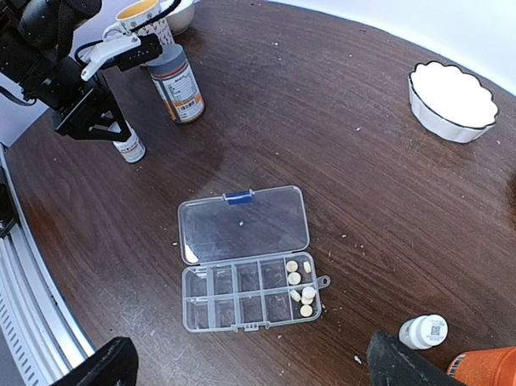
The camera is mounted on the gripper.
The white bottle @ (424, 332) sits 7.1 in from the camera.
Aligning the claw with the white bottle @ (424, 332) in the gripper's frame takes 5.4 in to the right and 3.1 in down.
